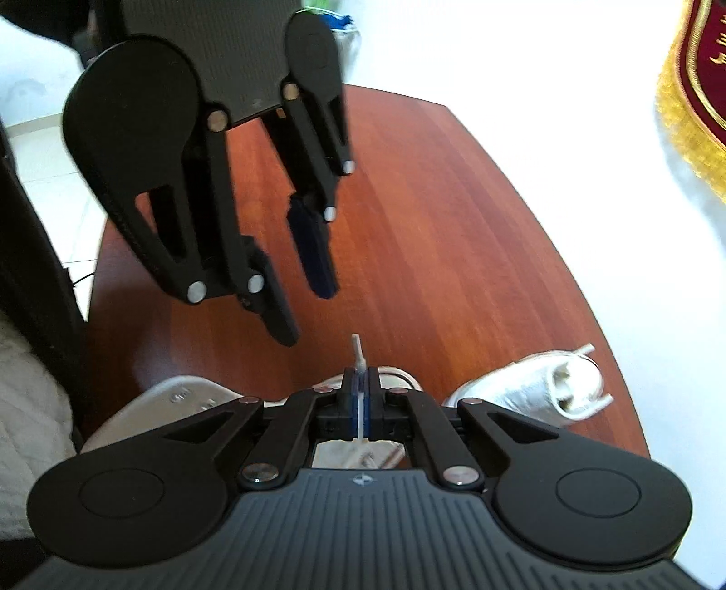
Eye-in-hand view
Query: What's the distance to pixel <279, 234> from the camera position, in millimetres?
Result: About 337 millimeters
Query: How far does pixel <518, 64> sit from pixel <296, 375>, in millimetres?
Result: About 699 millimeters
Query: What's the spatial distance between pixel <507, 170> and pixel <608, 224>, in millimetres?
Result: About 245 millimeters
